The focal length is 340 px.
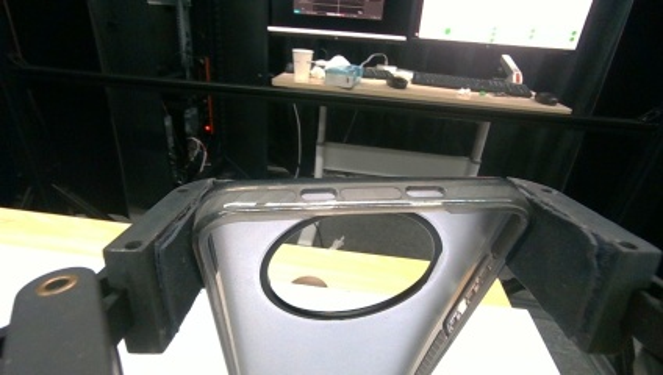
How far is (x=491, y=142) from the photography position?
6.535 feet

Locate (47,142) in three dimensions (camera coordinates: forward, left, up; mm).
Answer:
(1296, 1086, 170)

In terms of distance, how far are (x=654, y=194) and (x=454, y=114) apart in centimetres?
61.9

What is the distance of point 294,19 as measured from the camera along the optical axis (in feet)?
4.687

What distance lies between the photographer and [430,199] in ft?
0.252

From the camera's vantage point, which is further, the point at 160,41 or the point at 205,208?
the point at 160,41

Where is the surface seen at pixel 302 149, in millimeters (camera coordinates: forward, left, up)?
(1836, 149, 204)

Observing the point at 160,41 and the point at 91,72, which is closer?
the point at 91,72

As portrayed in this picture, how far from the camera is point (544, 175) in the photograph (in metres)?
2.023

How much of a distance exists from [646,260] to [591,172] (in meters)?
1.263

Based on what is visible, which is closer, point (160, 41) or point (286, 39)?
point (286, 39)

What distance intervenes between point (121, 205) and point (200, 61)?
937 mm

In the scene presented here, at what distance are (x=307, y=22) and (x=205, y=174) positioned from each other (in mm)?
1040

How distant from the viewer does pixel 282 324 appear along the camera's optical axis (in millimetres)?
95

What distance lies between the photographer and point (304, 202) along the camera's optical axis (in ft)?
0.240

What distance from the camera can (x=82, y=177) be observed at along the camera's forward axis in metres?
1.382

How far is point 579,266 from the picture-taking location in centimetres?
7.2

